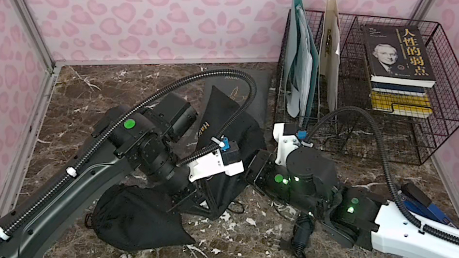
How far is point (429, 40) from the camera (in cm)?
102.2
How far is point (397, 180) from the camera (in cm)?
95.6
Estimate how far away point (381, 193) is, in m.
0.937
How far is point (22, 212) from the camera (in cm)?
42.9
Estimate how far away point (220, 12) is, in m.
1.133
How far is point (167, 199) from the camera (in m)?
0.596
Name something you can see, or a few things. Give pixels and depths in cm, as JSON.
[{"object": "dark green hair dryer", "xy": [303, 224], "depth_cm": 84.8}, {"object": "black portrait book", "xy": [397, 53], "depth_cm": 94.1}, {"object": "green file folder", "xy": [303, 88], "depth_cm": 92.0}, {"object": "black wire file rack", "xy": [370, 74], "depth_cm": 89.3}, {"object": "yellow striped book", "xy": [409, 99], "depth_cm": 97.5}]
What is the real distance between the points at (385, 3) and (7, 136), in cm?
118.9
